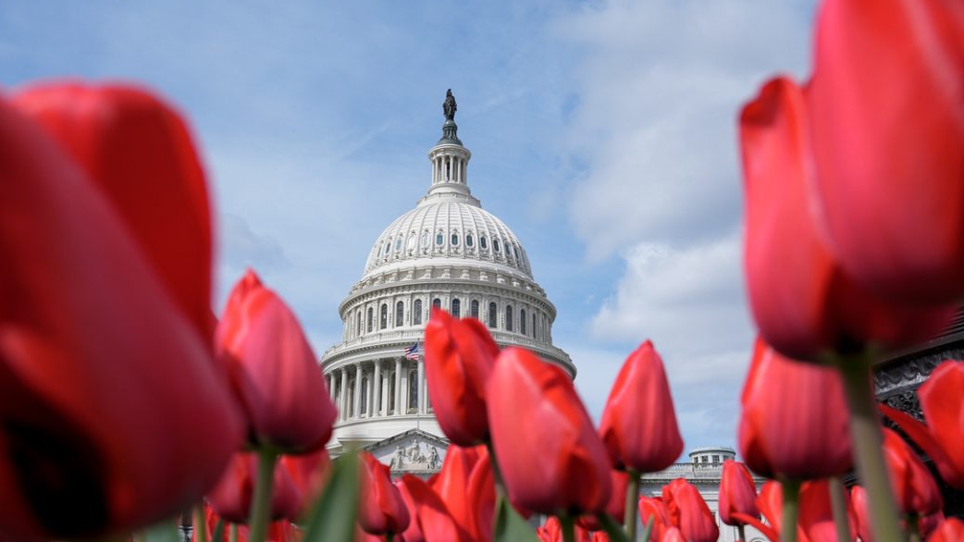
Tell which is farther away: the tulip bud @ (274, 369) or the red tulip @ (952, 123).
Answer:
the tulip bud
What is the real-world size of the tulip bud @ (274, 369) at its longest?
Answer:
approximately 59mm
